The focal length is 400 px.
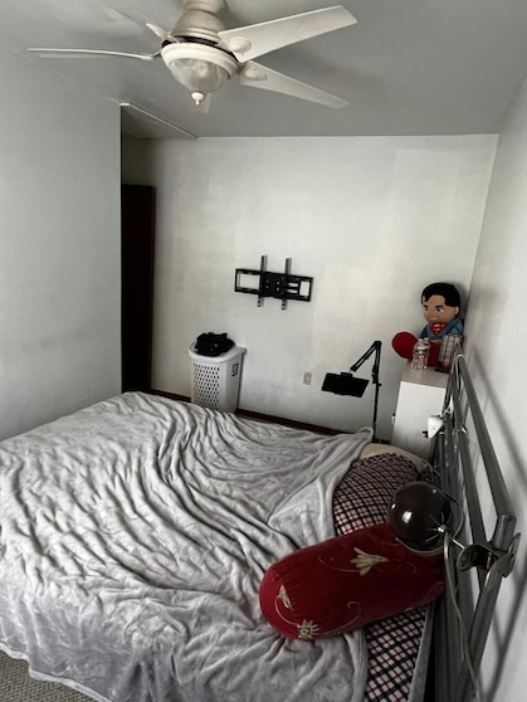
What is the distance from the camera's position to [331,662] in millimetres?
1076

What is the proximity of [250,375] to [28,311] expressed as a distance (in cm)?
194

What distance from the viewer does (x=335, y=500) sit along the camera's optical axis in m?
1.60

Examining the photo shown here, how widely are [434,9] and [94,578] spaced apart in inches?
90.1

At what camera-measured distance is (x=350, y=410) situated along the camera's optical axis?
11.7 ft

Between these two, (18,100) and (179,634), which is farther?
(18,100)

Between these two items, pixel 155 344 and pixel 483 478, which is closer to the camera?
pixel 483 478

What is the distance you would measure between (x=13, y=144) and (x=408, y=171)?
2.62 metres

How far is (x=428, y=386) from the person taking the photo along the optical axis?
2369mm

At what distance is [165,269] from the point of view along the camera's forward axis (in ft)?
13.2

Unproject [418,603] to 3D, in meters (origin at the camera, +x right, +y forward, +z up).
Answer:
(0.47, 1.19, -0.77)

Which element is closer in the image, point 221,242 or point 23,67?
point 23,67

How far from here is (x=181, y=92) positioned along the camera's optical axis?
8.13ft

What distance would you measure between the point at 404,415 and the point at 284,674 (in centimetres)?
166

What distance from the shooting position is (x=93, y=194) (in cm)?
286

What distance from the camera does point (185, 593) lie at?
4.19 feet

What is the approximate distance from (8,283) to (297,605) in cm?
234

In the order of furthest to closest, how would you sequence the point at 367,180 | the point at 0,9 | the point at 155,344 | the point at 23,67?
1. the point at 155,344
2. the point at 367,180
3. the point at 23,67
4. the point at 0,9

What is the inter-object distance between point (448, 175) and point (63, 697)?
360 cm

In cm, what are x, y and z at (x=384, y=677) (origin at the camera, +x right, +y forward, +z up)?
(33, 105, -88)

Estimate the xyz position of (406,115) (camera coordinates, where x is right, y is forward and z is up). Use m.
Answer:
(0.92, 2.59, 1.50)

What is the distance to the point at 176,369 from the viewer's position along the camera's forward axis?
4174 millimetres

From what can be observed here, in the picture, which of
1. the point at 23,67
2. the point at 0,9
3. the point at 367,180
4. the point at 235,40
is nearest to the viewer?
the point at 235,40
